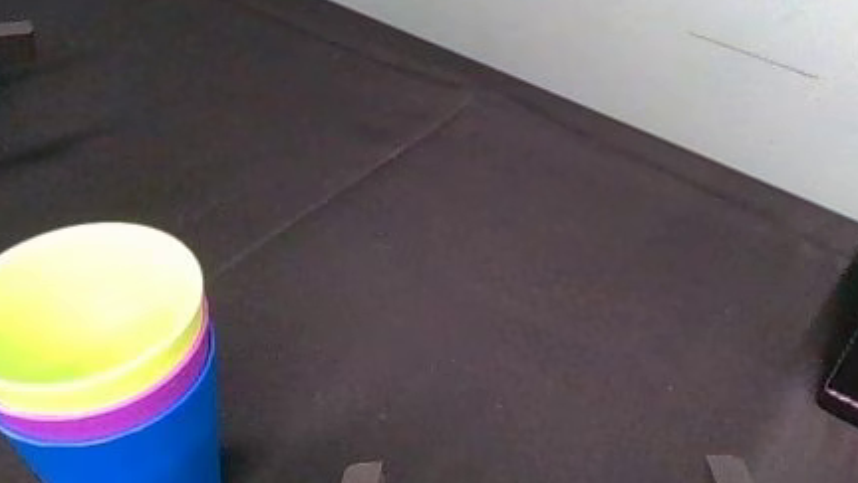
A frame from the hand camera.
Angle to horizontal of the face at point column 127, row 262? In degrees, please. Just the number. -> 73
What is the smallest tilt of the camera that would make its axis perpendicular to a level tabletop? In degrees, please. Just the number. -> 49
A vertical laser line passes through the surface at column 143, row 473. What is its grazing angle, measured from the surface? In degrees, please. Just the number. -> 7
